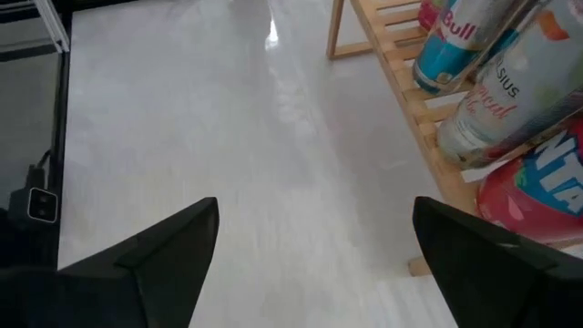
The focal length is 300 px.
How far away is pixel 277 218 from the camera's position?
0.428 metres

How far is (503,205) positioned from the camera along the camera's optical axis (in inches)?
8.63

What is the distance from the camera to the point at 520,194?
0.202 m

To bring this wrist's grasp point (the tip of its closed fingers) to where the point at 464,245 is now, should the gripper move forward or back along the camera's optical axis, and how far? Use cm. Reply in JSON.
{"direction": "back", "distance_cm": 2.8}

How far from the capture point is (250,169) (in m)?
0.458

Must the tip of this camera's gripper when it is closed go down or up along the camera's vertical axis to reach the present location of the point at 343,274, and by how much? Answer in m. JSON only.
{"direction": "down", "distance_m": 0.129}

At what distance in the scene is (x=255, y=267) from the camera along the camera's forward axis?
0.402m

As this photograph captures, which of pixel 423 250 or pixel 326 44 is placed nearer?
pixel 423 250

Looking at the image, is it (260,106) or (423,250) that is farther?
(260,106)

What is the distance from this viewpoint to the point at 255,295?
1.272 feet

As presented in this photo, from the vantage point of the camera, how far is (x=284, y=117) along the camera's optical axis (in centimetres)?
49.5

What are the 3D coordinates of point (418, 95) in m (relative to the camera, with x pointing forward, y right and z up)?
(0.305, 0.132, 0.071)

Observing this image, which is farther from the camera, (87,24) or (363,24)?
(87,24)

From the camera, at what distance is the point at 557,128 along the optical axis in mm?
192

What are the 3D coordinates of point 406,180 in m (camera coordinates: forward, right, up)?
(0.448, 0.176, -0.025)

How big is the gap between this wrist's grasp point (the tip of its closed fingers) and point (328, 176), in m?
0.346

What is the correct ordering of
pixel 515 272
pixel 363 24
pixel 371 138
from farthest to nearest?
pixel 371 138, pixel 363 24, pixel 515 272

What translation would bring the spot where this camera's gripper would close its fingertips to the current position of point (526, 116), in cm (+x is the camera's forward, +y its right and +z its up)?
(7.9, 14.1, 4.9)

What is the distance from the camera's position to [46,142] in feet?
1.564

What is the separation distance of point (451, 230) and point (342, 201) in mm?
353

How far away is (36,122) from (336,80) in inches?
20.24

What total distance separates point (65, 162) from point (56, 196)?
71mm

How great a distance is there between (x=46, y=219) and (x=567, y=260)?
0.507 m

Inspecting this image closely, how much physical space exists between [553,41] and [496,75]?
4.2cm

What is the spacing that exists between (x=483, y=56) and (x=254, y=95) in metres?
0.348

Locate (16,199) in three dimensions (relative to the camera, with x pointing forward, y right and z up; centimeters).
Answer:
(38.0, -35.4, -4.5)

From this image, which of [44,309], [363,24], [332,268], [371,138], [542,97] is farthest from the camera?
[371,138]
